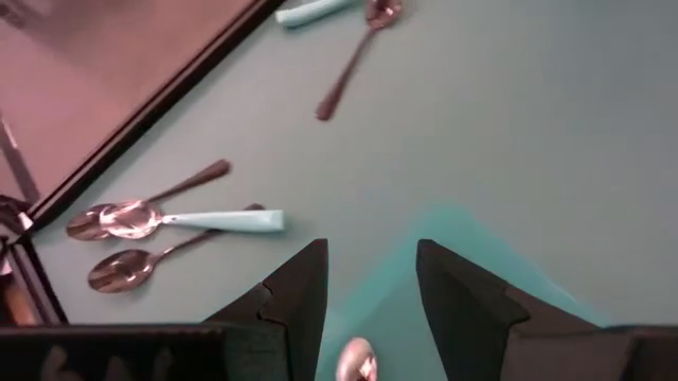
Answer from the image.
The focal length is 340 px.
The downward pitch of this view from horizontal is 65 deg.
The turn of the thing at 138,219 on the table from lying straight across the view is 1 deg.
